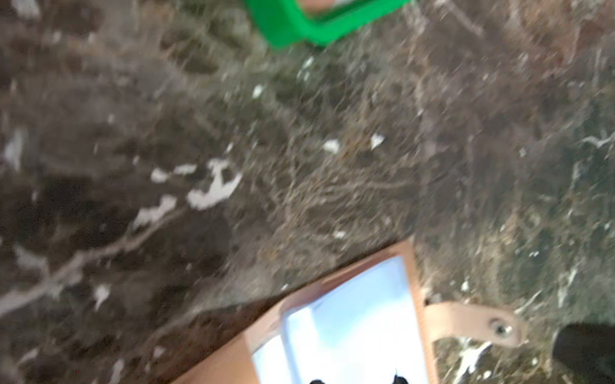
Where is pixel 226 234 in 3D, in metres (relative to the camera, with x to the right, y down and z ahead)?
(-0.030, 0.016, 0.137)

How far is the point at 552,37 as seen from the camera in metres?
0.265

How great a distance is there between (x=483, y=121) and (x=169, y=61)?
190 mm

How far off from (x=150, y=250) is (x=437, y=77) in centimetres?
17.1

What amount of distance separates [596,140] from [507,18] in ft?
0.582

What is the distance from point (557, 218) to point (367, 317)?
0.715 ft

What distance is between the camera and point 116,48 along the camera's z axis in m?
0.122

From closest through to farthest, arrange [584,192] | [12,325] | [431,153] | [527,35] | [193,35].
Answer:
[12,325]
[193,35]
[431,153]
[527,35]
[584,192]

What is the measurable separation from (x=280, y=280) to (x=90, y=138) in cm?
8.1

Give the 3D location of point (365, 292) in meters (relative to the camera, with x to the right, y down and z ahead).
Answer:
(0.029, 0.046, 0.160)

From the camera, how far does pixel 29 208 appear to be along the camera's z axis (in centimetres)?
11.1

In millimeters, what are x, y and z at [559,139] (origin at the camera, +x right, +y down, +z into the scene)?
(222, -43, 269)

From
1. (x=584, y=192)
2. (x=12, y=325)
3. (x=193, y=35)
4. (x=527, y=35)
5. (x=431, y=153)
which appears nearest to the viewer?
(x=12, y=325)

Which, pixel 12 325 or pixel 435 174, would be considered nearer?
pixel 12 325

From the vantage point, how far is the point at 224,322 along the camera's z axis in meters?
0.136

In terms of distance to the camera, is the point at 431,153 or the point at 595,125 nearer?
the point at 431,153

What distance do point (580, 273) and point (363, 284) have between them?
0.266 metres

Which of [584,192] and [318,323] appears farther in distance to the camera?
[584,192]

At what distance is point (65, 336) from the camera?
11.4cm

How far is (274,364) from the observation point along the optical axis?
138mm

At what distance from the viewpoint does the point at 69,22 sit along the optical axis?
117 mm

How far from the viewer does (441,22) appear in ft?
0.652

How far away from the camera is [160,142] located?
0.128 metres
